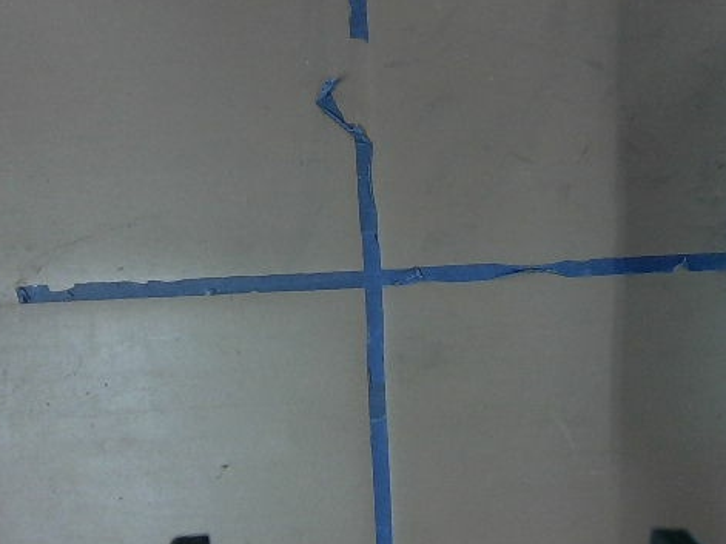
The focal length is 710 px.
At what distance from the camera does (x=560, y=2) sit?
39.4 cm

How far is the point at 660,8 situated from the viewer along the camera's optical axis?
392mm

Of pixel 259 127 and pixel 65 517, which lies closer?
pixel 259 127

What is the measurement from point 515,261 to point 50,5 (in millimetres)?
301

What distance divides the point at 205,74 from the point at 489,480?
0.950 ft

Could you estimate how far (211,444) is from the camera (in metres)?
0.431

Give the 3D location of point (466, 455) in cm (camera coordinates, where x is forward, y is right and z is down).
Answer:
(42.5, 6.2, 11.0)

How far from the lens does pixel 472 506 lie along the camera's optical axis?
429 mm

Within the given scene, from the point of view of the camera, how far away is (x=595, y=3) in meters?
0.393

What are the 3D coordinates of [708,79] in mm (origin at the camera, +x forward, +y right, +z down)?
(395, 193, -108)

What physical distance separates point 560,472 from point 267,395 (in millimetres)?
182

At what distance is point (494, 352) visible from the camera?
1.370 ft

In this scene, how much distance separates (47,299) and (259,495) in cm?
17.3

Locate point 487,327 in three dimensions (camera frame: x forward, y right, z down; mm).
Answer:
(416, 73, 33)

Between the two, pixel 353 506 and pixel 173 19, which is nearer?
pixel 173 19

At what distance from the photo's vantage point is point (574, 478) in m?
0.424

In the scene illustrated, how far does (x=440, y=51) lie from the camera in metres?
0.400

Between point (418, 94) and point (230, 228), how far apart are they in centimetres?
13.2

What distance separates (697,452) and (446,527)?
0.515 ft

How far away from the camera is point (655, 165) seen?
40.1 cm
